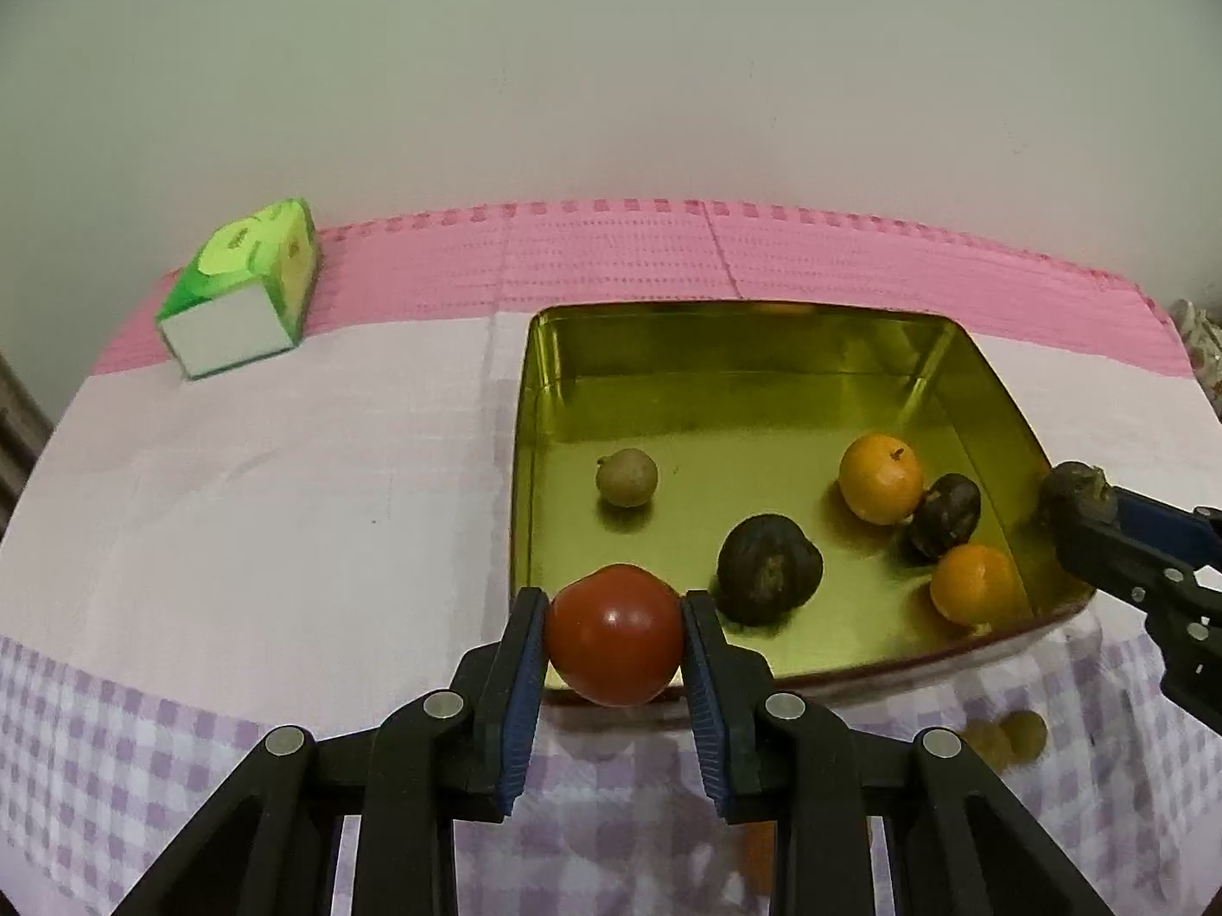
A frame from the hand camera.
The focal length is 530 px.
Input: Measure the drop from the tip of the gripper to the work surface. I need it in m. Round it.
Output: 0.07 m
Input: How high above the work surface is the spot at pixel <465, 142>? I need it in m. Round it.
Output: 0.06 m
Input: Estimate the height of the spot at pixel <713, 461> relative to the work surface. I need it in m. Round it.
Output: 0.00 m
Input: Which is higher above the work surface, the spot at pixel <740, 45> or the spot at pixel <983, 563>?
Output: the spot at pixel <740, 45>
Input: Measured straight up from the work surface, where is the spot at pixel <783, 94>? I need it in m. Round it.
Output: 0.11 m
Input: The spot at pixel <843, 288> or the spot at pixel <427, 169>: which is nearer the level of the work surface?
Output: the spot at pixel <843, 288>
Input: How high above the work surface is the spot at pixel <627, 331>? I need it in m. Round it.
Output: 0.03 m
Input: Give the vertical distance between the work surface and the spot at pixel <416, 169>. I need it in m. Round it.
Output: 0.04 m
